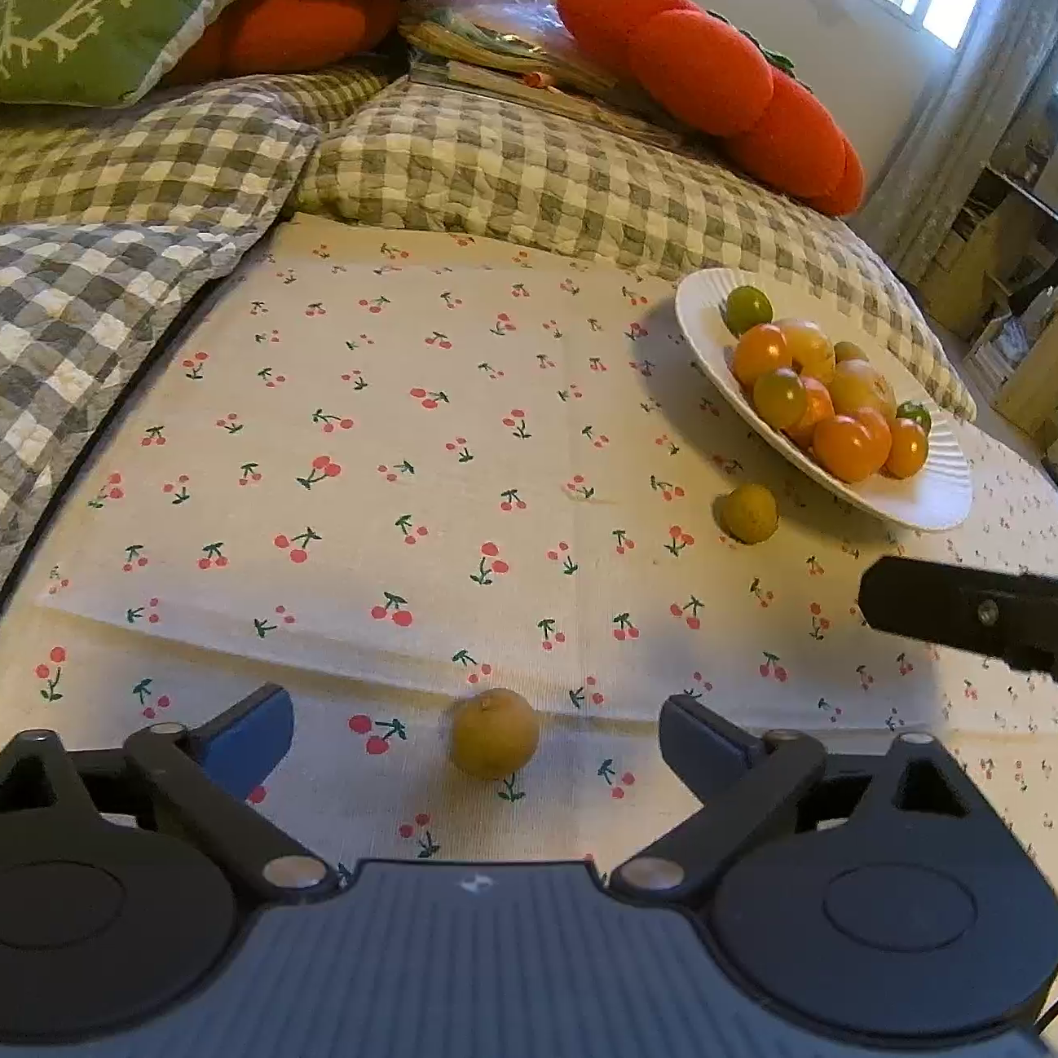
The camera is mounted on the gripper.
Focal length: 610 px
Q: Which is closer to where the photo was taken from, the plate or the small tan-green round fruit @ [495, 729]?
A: the small tan-green round fruit
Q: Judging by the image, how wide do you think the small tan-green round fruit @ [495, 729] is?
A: about 2.6 cm
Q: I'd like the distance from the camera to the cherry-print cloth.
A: about 24.5 cm
